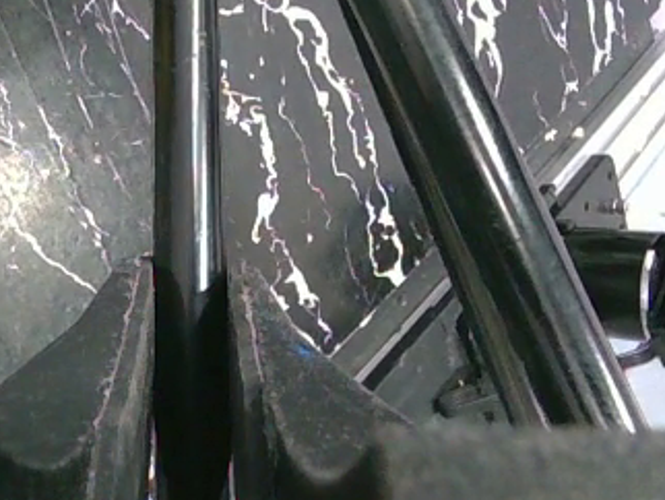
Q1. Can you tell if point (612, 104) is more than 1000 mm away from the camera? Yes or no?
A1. No

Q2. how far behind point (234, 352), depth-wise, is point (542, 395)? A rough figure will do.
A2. I'd say 32 mm.

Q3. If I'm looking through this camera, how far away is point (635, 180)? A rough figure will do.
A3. That's 613 mm.

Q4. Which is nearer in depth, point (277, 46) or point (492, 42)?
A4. I'd say point (277, 46).

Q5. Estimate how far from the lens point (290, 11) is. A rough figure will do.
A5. Somewhere near 330 mm.

